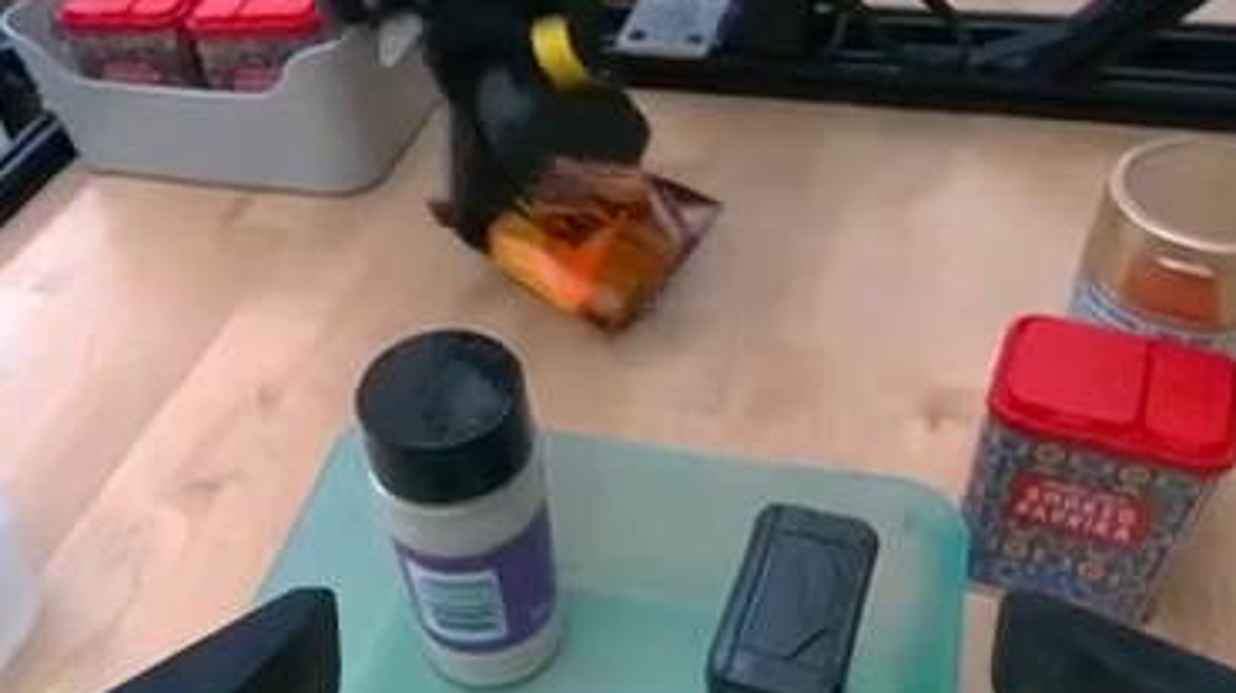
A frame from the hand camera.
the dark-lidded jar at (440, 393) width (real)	4 centimetres
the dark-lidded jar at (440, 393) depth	28 centimetres
